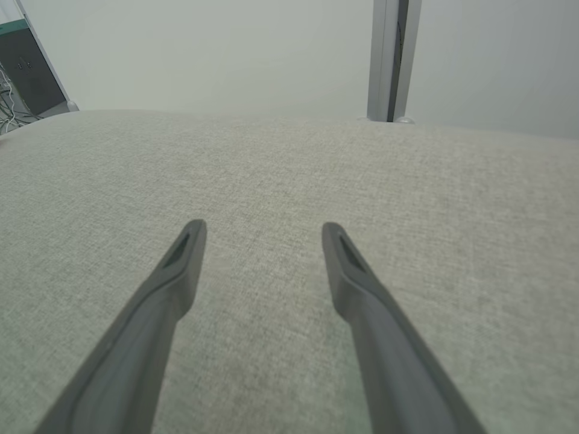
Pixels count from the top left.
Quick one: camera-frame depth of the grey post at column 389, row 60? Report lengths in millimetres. 486mm.
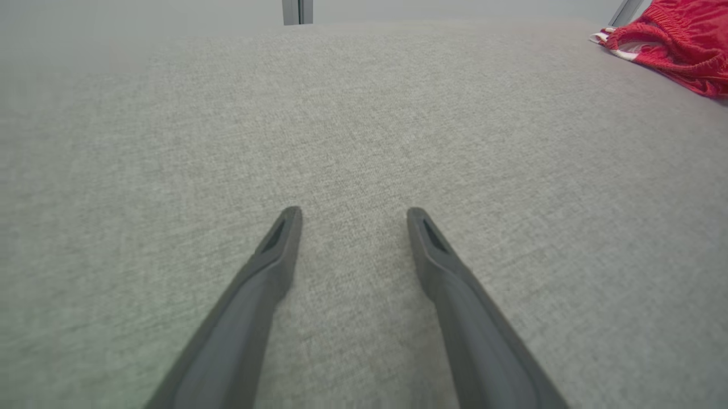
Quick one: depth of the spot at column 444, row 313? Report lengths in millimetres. 73mm.
